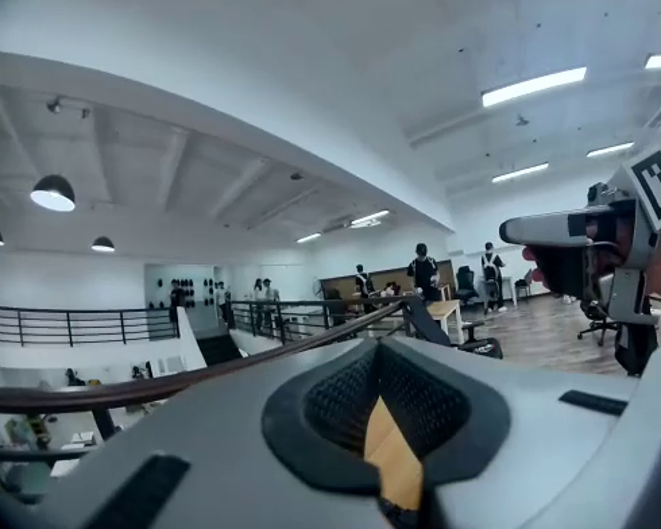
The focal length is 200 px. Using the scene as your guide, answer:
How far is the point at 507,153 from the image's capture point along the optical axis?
10.241 ft

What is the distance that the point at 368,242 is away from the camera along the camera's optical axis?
21.076 ft

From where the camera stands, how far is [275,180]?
14.285 ft

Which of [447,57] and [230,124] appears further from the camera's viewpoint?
[447,57]

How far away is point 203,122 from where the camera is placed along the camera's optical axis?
906mm

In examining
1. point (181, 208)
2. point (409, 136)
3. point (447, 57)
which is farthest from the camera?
point (181, 208)

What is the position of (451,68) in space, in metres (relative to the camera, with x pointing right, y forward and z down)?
(1.461, 1.616, -2.554)

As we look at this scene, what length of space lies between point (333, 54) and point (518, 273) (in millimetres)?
6186

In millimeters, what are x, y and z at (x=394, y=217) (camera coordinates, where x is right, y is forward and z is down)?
(1993, 6035, -1459)

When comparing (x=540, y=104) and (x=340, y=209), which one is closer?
(x=540, y=104)

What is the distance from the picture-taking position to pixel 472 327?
6.144ft

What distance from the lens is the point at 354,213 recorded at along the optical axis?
642.5 centimetres

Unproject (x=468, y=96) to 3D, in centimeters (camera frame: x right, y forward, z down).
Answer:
(199.5, 199.1, -253.5)

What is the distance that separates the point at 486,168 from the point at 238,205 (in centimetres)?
676.0

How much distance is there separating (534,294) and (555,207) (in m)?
2.486

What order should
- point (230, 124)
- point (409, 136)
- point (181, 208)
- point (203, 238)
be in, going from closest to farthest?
point (230, 124) → point (409, 136) → point (181, 208) → point (203, 238)

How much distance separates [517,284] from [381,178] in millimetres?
4947

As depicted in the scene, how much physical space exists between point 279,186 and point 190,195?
91.09 inches

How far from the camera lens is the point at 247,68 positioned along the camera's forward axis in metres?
0.963

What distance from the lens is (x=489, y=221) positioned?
448.3 centimetres

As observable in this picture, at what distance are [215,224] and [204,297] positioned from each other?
2468 millimetres

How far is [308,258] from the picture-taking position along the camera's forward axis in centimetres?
739.9

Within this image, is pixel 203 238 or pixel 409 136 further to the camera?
pixel 203 238
